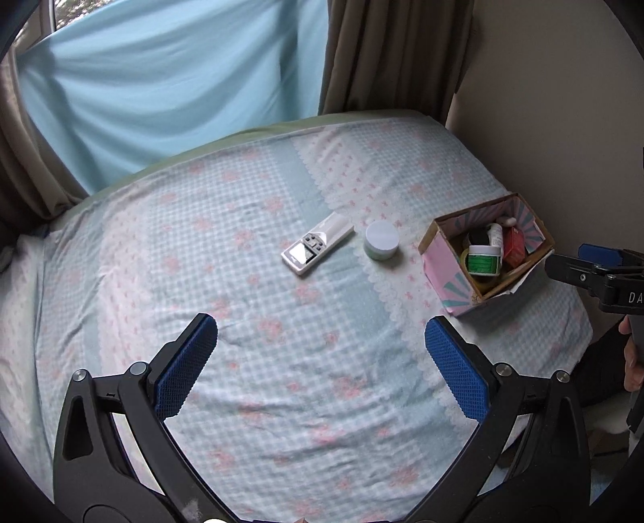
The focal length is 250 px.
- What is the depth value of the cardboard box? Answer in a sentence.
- By my estimate, the cardboard box is 417 millimetres from the camera.
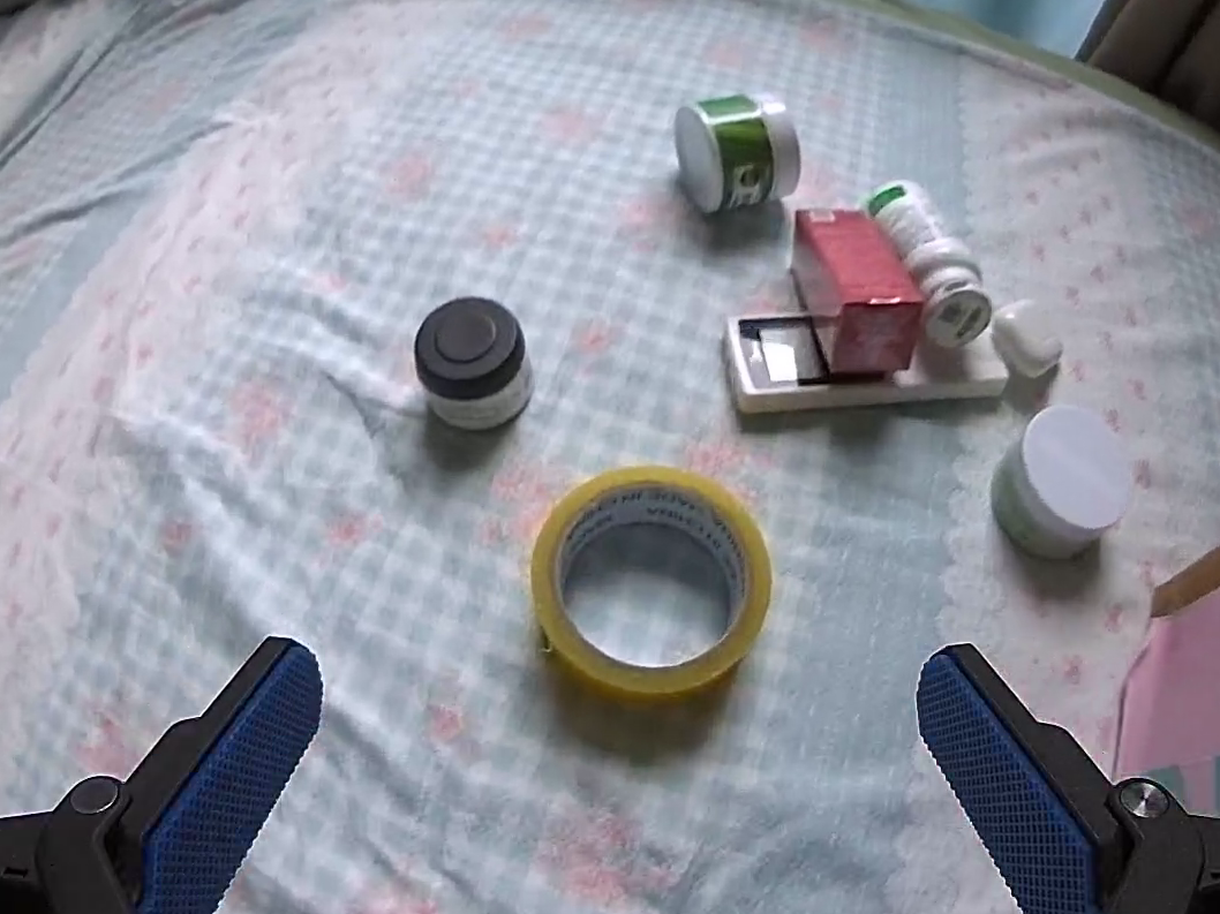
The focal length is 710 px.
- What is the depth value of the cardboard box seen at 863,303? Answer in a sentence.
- By my estimate, the cardboard box seen at 863,303 is 309 millimetres from the camera.
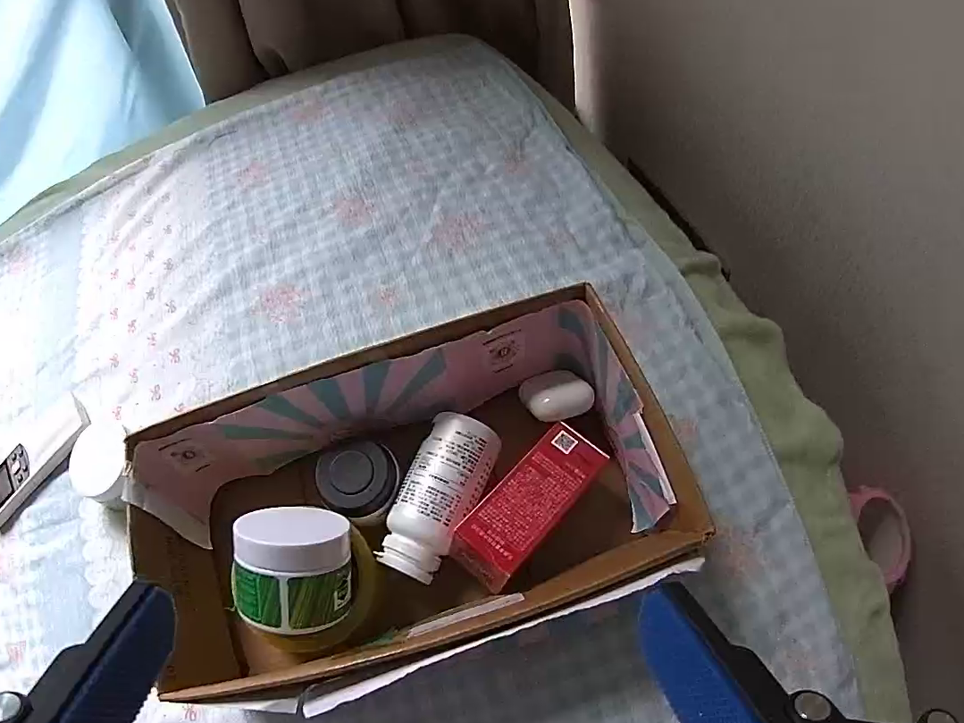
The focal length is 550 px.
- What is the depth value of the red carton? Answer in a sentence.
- By my estimate, the red carton is 310 millimetres from the camera.
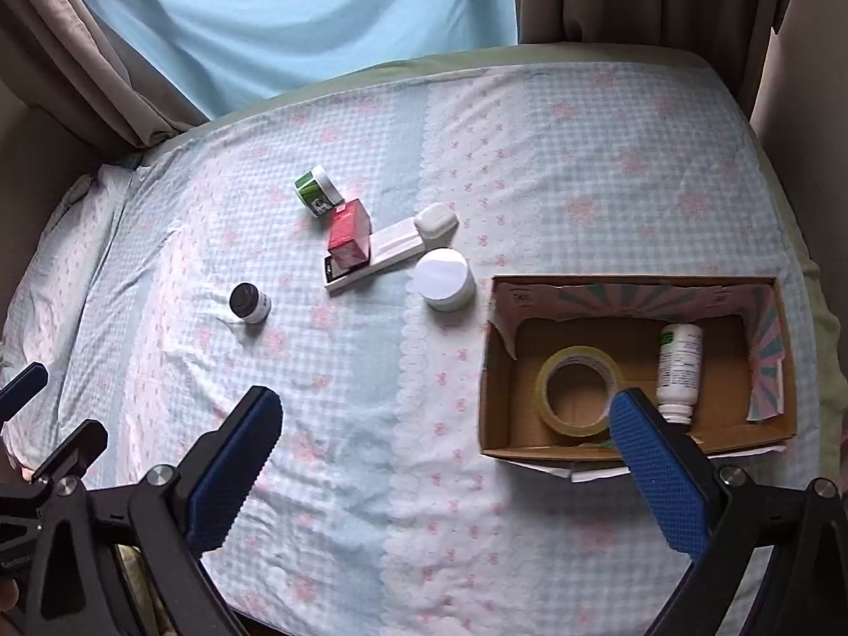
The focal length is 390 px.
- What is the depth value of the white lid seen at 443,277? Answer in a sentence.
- By my estimate, the white lid seen at 443,277 is 471 millimetres from the camera.
